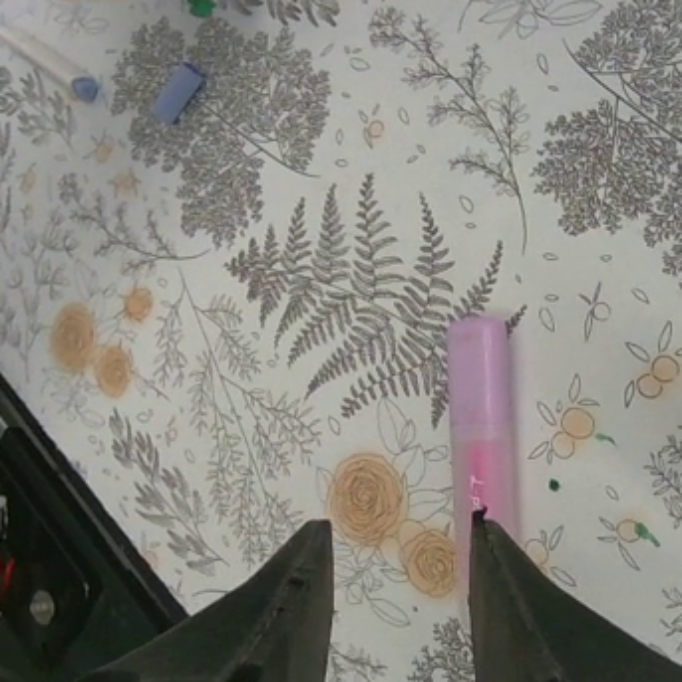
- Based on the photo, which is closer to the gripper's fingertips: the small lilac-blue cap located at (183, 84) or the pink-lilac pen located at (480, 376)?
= pink-lilac pen
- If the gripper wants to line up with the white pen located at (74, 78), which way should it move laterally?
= left
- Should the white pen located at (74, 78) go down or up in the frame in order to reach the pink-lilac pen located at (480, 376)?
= down
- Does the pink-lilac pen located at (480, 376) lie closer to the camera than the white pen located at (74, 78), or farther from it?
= closer
